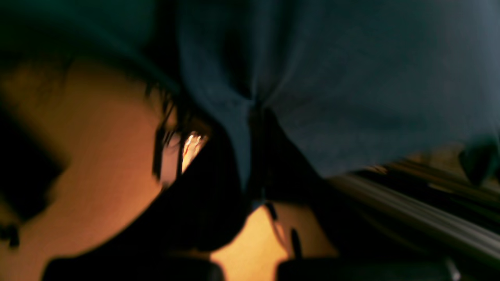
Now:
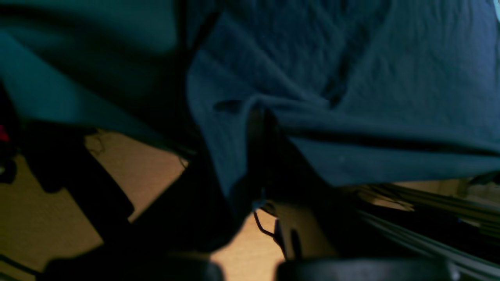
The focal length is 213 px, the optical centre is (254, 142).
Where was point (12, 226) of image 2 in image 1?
out of view
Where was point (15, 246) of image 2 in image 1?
out of view
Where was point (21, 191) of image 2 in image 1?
out of view
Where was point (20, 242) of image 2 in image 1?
out of view
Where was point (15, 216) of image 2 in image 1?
out of view
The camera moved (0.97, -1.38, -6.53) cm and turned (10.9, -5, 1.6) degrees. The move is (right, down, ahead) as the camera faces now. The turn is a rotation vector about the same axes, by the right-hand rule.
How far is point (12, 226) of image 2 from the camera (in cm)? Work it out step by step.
Same point in image 1: out of view, so can't triangulate
Depth ≈ 63.7 cm
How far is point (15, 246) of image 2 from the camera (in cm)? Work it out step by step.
Same point in image 1: out of view, so can't triangulate
Depth ≈ 64.5 cm
